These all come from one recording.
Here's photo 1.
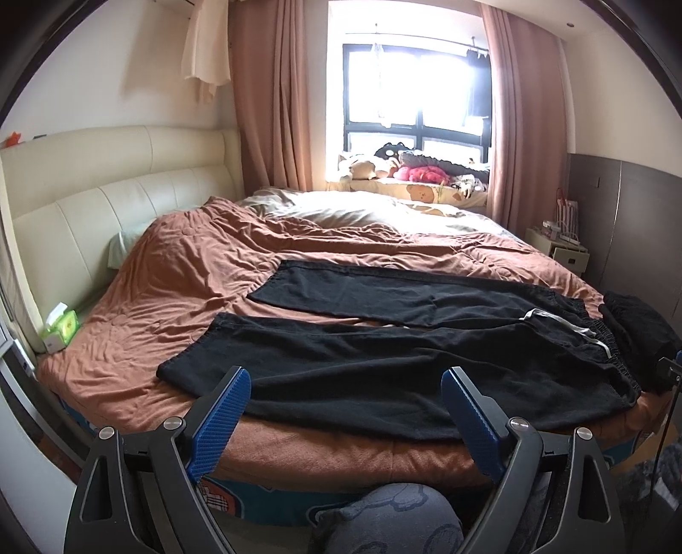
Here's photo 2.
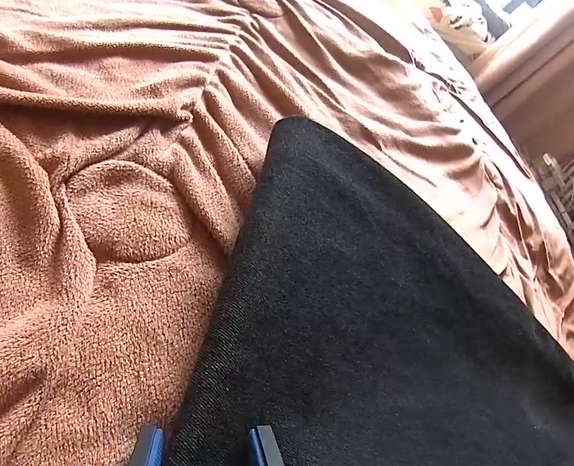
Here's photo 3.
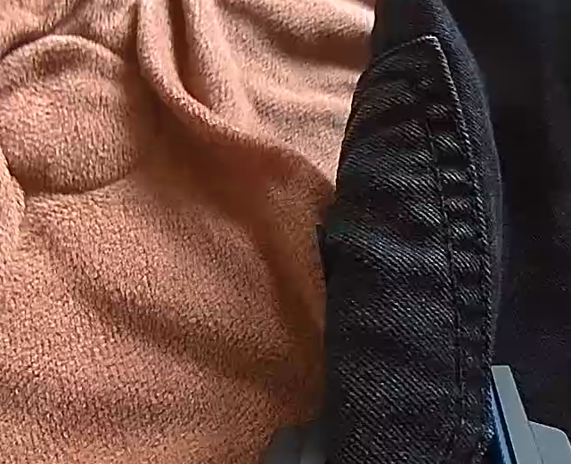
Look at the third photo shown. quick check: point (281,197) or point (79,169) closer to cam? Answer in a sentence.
Out of point (281,197) and point (79,169), closest to the camera is point (79,169).
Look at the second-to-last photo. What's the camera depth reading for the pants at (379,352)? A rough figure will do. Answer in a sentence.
Looking through the camera, the pants at (379,352) are about 167 millimeters away.
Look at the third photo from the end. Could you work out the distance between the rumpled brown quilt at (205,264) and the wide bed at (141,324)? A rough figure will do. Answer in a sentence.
The vector from the rumpled brown quilt at (205,264) to the wide bed at (141,324) has a length of 279 millimeters.
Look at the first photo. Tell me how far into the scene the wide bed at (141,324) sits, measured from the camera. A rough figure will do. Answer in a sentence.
The distance from the camera to the wide bed at (141,324) is 524 millimeters.
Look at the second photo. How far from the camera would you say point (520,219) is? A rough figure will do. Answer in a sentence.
Seen from the camera, point (520,219) lies at a depth of 528 millimeters.
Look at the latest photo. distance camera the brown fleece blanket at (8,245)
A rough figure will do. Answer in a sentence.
In camera coordinates, the brown fleece blanket at (8,245) has a depth of 126 millimeters.
